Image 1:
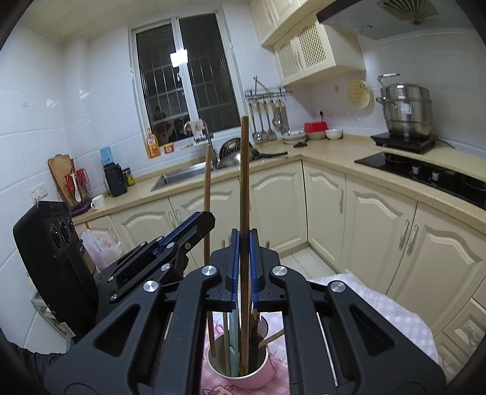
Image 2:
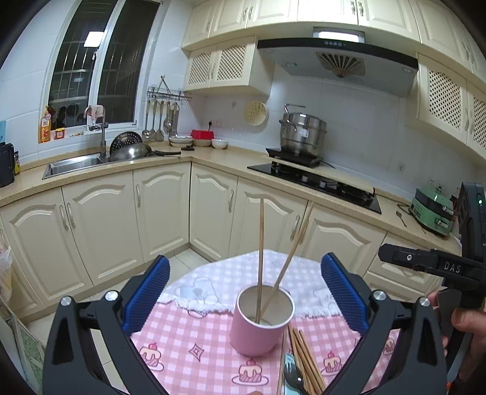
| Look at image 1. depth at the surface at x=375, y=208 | 25.9 in |
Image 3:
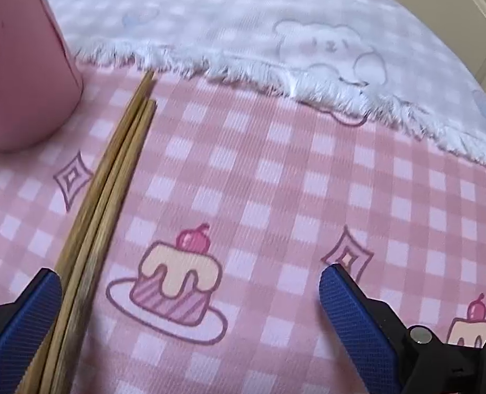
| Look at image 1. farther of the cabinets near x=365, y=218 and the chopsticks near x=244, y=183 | the cabinets |
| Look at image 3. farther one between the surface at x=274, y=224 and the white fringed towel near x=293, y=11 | the white fringed towel near x=293, y=11 |
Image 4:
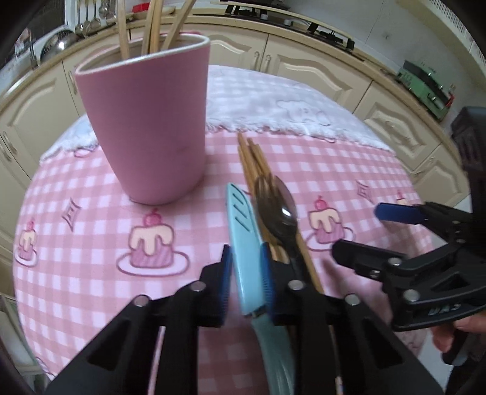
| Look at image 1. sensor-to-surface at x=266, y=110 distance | 62.9 in |
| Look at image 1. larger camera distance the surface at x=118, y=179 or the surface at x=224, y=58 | the surface at x=224, y=58 |
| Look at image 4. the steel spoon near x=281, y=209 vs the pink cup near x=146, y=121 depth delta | 2.0 in |
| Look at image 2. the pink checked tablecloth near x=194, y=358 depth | 8.2 in |
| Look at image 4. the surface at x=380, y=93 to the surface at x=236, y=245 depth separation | 13.2 in |
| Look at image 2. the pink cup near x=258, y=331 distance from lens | 7.6 in |
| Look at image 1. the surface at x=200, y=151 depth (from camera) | 61.8 in |
